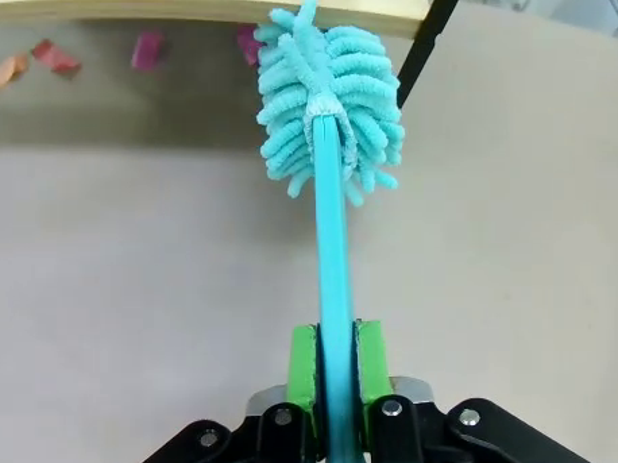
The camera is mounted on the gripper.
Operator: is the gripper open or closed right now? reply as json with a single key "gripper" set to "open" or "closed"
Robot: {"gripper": "closed"}
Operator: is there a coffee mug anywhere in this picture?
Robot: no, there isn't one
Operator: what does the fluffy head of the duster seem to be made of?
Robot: soft microfiber chenille
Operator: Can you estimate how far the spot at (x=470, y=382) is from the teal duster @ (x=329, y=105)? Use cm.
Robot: Just about 22.7cm.
